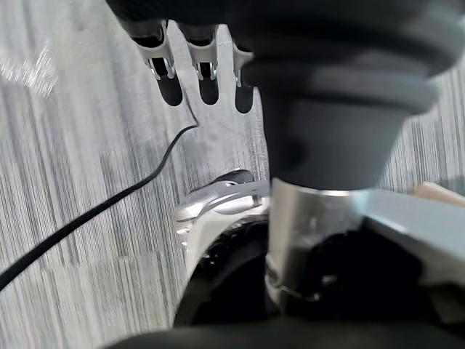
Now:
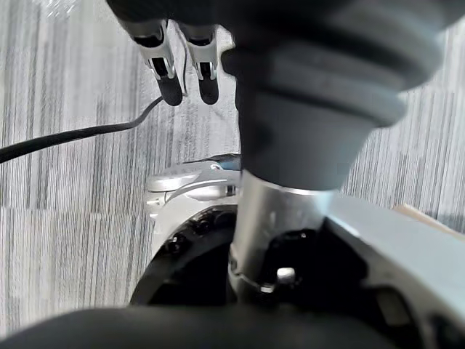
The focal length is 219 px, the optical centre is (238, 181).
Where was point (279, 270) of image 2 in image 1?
moved
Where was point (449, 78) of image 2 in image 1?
hidden
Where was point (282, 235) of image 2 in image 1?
on the gripper
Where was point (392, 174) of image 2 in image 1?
[405, 147]
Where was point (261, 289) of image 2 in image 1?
moved
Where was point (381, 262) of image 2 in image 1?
on the gripper
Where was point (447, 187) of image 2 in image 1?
out of view
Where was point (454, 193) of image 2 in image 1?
out of view
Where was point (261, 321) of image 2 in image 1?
on the gripper
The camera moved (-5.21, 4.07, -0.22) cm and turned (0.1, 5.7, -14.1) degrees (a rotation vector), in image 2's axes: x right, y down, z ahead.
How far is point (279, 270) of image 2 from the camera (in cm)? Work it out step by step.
Match in image 1: it moved, so can't triangulate
Depth ≈ 7.2 cm
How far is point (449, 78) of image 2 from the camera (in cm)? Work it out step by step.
Match in image 1: hidden, so can't triangulate
Depth ≈ 68.7 cm
